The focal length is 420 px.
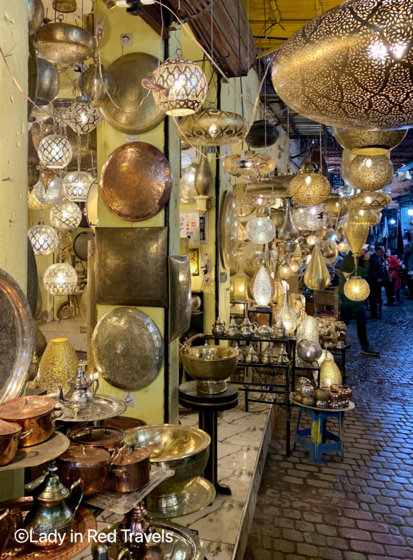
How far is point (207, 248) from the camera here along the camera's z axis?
4738 millimetres

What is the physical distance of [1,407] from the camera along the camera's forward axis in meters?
1.07

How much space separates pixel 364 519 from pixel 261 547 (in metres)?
0.80

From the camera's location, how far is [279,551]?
2.58 m

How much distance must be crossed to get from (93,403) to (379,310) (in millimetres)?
11914

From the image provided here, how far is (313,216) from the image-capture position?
513 centimetres

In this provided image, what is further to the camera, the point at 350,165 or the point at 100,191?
the point at 100,191

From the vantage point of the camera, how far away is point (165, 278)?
272 centimetres

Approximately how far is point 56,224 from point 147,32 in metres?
1.39

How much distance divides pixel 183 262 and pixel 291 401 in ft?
6.48

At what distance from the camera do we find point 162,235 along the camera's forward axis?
2.74m

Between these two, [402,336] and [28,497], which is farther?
[402,336]

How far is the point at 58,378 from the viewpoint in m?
2.33

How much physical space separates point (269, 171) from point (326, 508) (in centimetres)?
268

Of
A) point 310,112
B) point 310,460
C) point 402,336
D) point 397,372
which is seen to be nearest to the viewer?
point 310,112

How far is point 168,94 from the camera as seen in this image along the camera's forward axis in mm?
1855

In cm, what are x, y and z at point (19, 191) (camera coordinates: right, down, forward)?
(-57, -27, 129)

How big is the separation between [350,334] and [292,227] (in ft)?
16.5

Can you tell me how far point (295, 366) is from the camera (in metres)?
4.75

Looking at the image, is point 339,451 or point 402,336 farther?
point 402,336

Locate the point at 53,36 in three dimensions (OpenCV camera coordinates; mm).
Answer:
(-628, -1000, 1746)

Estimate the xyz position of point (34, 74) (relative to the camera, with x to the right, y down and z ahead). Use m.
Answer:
(-0.66, -0.79, 1.63)

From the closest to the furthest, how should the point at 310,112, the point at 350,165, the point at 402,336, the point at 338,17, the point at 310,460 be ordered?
the point at 338,17 < the point at 310,112 < the point at 350,165 < the point at 310,460 < the point at 402,336
